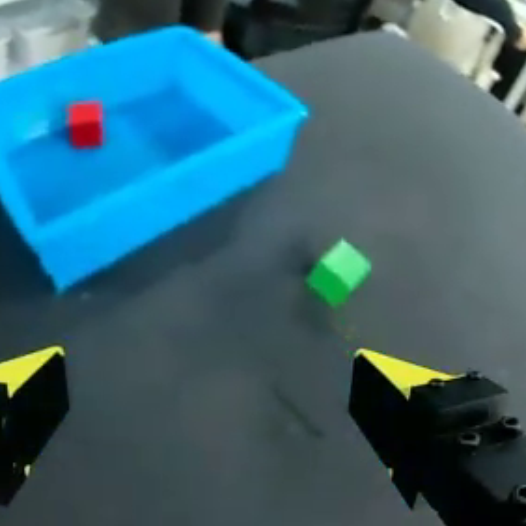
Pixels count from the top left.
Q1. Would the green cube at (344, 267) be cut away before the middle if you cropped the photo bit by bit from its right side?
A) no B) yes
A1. B

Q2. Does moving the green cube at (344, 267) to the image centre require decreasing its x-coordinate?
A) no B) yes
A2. B

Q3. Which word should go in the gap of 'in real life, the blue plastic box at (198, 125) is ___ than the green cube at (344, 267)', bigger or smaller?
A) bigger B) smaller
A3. A

